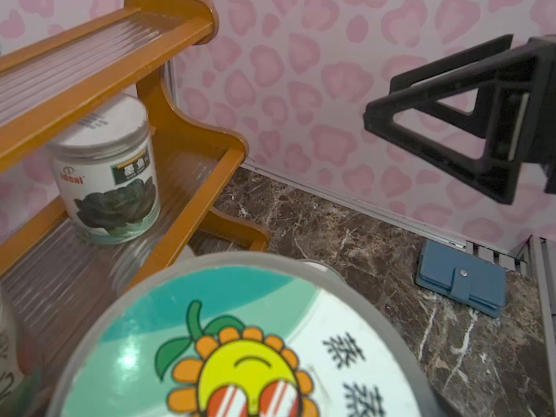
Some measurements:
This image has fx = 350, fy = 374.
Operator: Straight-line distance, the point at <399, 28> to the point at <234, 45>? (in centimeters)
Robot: 28.8 centimeters
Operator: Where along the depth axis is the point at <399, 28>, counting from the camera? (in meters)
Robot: 0.527 meters
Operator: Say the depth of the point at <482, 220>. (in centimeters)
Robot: 64.2 centimeters
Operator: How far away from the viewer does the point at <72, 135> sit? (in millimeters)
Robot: 235 millimeters
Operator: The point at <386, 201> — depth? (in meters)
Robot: 0.696 meters
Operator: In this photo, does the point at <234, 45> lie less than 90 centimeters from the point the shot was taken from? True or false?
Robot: True
